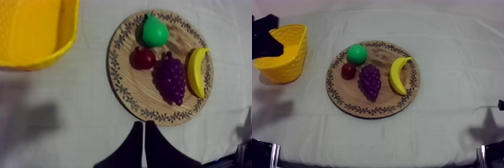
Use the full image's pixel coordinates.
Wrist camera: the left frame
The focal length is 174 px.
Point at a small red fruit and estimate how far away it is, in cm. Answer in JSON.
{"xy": [143, 58], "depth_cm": 39.1}
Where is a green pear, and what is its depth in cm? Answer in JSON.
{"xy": [154, 32], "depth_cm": 39.4}
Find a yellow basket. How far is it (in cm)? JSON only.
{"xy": [30, 33], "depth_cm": 33.2}
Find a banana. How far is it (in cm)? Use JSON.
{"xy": [195, 71], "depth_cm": 45.4}
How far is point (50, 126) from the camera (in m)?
0.34
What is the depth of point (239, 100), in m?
0.58
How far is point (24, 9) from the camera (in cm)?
32.7
